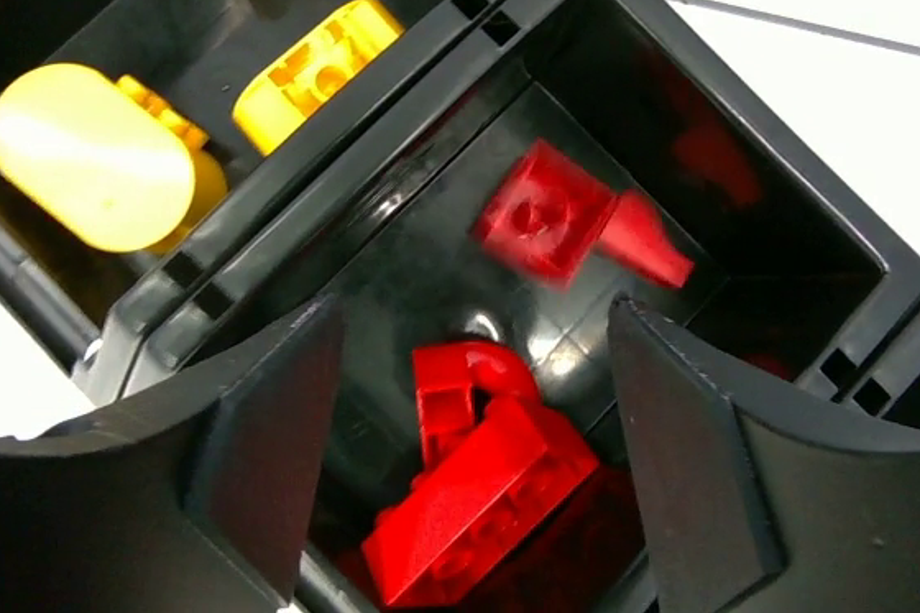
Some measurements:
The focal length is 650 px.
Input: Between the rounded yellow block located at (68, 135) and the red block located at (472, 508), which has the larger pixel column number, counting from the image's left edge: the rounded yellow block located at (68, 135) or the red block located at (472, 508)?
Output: the red block
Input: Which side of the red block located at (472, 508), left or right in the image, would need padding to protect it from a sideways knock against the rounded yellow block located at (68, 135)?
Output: left
